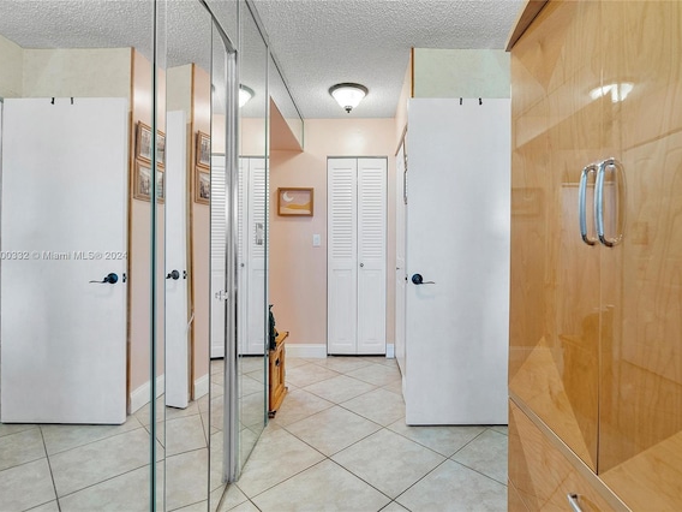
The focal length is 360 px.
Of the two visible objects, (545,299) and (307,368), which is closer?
(545,299)

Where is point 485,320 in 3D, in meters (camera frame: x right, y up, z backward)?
(0.94, -0.42, -2.32)

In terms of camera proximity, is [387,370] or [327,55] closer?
[327,55]

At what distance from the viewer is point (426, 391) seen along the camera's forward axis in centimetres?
235

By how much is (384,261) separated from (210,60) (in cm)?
268

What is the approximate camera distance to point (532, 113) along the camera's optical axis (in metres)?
0.94

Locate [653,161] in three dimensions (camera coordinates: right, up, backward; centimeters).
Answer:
(49, 15, -55)

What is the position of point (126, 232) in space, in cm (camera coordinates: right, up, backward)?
(-53, 6, -93)

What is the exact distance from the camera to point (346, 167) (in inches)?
152

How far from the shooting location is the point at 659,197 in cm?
54

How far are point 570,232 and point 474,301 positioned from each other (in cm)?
163

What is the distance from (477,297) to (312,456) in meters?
1.37

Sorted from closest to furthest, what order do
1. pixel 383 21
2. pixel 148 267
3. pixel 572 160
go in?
pixel 572 160, pixel 148 267, pixel 383 21

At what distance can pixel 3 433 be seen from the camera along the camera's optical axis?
2.11 feet

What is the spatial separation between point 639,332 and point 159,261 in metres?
1.15

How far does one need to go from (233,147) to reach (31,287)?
3.93 ft

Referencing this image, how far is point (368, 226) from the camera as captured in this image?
3.85 m

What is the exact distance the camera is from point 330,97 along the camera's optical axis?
10.9ft

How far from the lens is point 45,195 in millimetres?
726

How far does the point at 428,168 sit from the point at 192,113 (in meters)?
1.48

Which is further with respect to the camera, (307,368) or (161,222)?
(307,368)

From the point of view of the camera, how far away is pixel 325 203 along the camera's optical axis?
388 cm

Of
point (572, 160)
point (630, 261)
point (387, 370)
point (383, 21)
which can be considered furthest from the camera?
point (387, 370)
